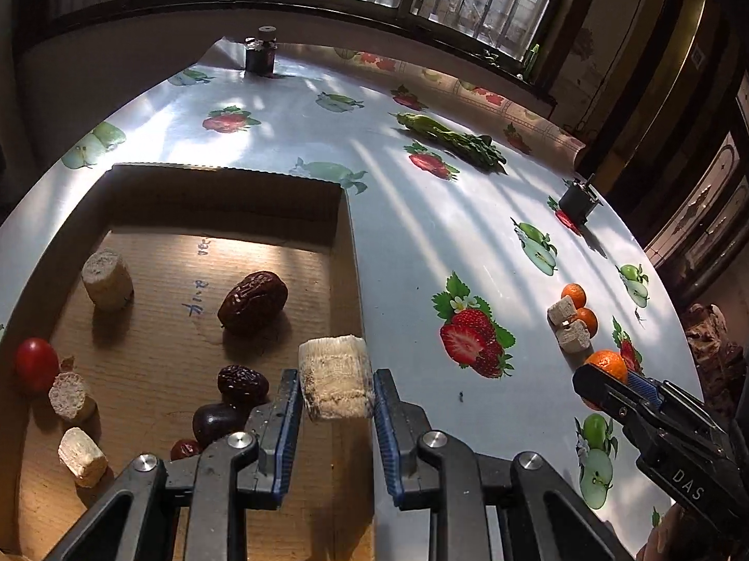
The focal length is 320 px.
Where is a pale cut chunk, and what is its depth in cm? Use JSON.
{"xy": [334, 365], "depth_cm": 11.6}
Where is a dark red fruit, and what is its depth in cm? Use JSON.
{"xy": [184, 447], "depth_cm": 12.8}
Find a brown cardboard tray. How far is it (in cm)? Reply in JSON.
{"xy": [189, 231], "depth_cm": 22.2}
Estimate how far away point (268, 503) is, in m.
0.063
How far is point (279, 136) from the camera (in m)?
0.340
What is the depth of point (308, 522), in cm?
13.2
